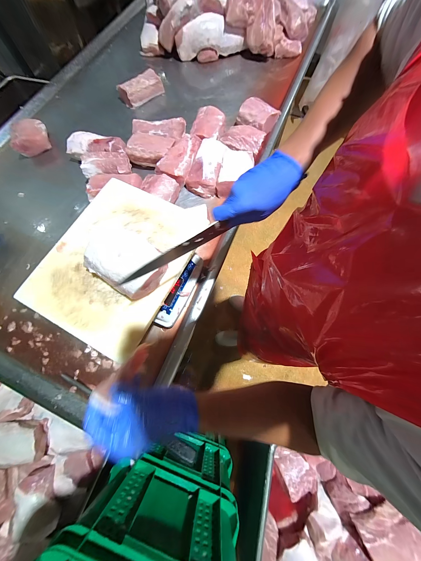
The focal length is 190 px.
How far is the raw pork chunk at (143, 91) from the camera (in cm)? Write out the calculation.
Edges: (121, 100), (160, 78)
Real span ≈ 20.3 cm
Span in the image = √((160 - 121)² + (100 - 78)²) = 45 px
Distance from the camera = focal length × real span / span in the image = 190 × 20.3 / 45 = 85.7 cm
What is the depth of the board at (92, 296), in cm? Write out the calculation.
Edges: (202, 204), (105, 357)
Real span ≈ 43.1 cm
Span in the image = √((202 - 105)² + (357 - 204)²) = 181 px
Distance from the camera = focal length × real span / span in the image = 190 × 43.1 / 181 = 45.2 cm
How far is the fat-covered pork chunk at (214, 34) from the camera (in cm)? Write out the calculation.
Edges: (174, 38), (244, 39)
Real span ≈ 34.1 cm
Span in the image = √((244 - 174)² + (39 - 38)²) = 70 px
Distance from the camera = focal length × real span / span in the image = 190 × 34.1 / 70 = 92.6 cm
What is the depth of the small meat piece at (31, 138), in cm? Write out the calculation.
Edges: (10, 143), (50, 143)
Real span ≈ 17.1 cm
Span in the image = 50 - 10 = 40 px
Distance from the camera = focal length × real span / span in the image = 190 × 17.1 / 40 = 81.2 cm
